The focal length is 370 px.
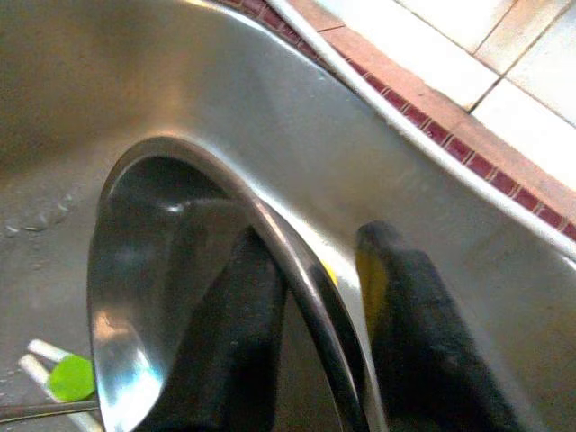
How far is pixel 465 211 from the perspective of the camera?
25.0 centimetres

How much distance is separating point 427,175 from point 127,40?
0.752 feet

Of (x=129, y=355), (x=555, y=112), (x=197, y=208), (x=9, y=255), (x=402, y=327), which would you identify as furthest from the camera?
(x=555, y=112)

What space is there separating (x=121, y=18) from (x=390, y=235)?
0.244 metres

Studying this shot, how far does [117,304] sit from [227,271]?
0.435ft

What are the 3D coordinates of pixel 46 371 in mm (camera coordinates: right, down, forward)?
(-141, 94, 212)

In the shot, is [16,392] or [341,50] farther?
[341,50]

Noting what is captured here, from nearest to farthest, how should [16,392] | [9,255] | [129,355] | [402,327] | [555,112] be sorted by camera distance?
[402,327] → [129,355] → [16,392] → [9,255] → [555,112]

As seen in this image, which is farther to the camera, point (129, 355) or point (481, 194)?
point (481, 194)

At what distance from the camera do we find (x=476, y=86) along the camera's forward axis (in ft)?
0.955

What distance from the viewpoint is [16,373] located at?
0.677 feet

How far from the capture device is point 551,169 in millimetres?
294

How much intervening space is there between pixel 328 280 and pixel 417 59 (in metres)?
0.286

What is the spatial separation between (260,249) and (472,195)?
0.210 meters

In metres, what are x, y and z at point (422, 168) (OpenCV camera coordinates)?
(0.094, -0.030, 0.251)

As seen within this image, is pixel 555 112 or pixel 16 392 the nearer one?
pixel 16 392

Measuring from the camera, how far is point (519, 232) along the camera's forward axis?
23.5 cm

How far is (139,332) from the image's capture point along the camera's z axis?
0.578ft

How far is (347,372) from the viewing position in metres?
0.070

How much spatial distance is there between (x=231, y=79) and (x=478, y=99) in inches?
7.93

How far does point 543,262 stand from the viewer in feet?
0.769

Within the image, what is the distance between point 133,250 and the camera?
6.63 inches

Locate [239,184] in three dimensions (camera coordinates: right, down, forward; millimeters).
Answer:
(-12, -7, 89)
